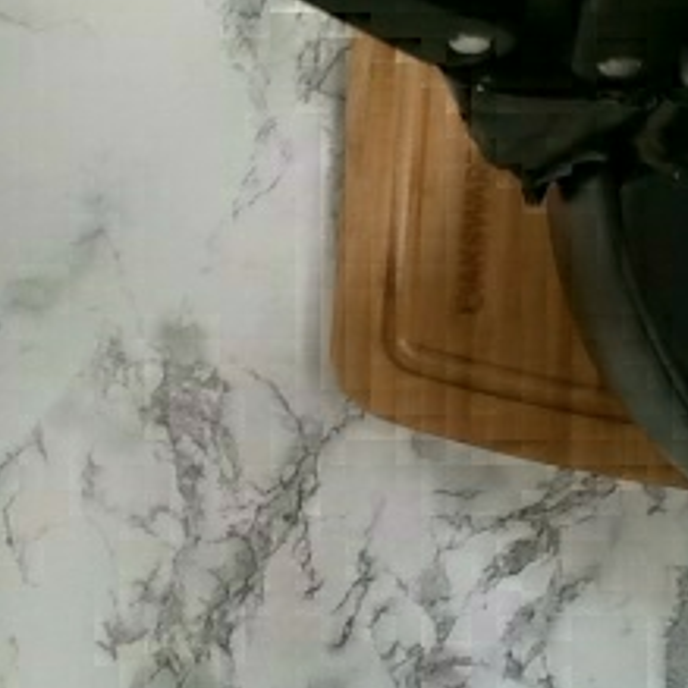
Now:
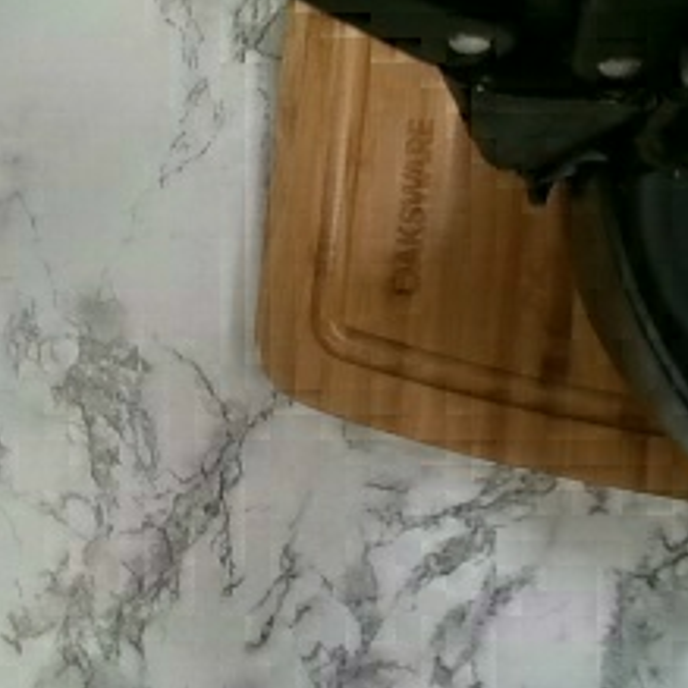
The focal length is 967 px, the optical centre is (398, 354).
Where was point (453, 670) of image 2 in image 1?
[525, 664]
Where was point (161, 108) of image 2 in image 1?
[232, 146]
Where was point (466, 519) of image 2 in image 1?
[531, 522]
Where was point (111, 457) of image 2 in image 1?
[196, 472]
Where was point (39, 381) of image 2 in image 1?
[127, 403]
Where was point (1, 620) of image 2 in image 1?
[97, 628]
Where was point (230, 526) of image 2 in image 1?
[309, 534]
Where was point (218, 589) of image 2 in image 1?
[300, 593]
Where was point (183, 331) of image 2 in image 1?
[259, 353]
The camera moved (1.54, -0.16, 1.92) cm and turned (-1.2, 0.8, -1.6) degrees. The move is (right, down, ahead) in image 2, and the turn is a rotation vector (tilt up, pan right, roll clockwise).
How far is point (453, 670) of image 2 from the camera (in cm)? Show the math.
Same point in image 1: (525, 664)
Lens distortion: small
Without the rotation = (525, 664) rotated by (1.2, -0.8, 1.6) degrees = (502, 645)
Disparity in x = 502 − 453 = 49 px
Pixels from centre = 502 − 398 = 104 px
Depth = (focal length × move right − pixels from centre × move ahead) / disparity = (967 × 1.54 − 104 × 1.92) / 49 = (1489.18 − 199.68) / 49 = 1289.5 / 49 = 26.3 cm
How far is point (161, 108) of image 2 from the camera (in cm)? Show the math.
Same point in image 1: (232, 146)
Lens distortion: small
Without the rotation = (232, 146) rotated by (1.2, -0.8, 1.6) degrees = (223, 119)
Disparity in x = 223 − 161 = 62 px
Pixels from centre = 223 − 398 = -175 px
Depth = (focal length × move right − pixels from centre × move ahead) / disparity = (967 × 1.54 − (-175) × 1.92) / 62 = (1489.18 − (-336)) / 62 = 1825.18 / 62 = 29.4 cm
